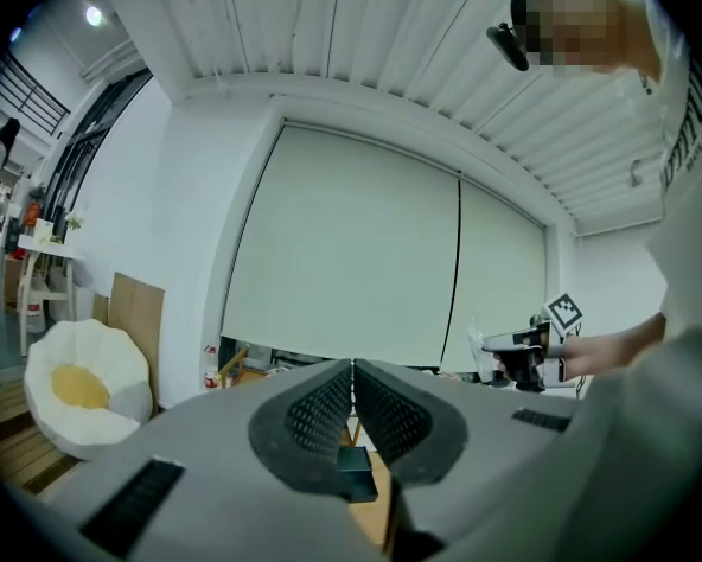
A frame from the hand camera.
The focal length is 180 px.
[request] If you measured from the camera, would the spot at (x=223, y=195) or the spot at (x=391, y=133) be closer?
(1) the spot at (x=391, y=133)
(2) the spot at (x=223, y=195)
[reply] (2)
[request] Along the viewing direction, how far away is the spot at (x=489, y=362)?
(1) 0.28 meters
(2) 0.15 meters
(3) 0.99 meters
(4) 0.53 meters
[reply] (1)
[request] Of the two, the spot at (x=248, y=185) and the spot at (x=493, y=161), which one is farther back?
(1) the spot at (x=493, y=161)
(2) the spot at (x=248, y=185)
[reply] (1)
[request] What's the depth of the spot at (x=291, y=212) in this frame?
(1) 1.23 meters
(2) 2.07 meters
[reply] (1)
[request] What's the depth to the spot at (x=382, y=358)?
(1) 1.91 meters
(2) 1.31 meters
(3) 4.05 meters
(4) 2.78 meters
[reply] (2)
[request] How far apart are the spot at (x=493, y=161) and the spot at (x=382, y=358) in real space, point to point?
(1) 0.52 meters
(2) 1.06 meters
(3) 4.52 meters
(4) 2.19 meters
[reply] (4)
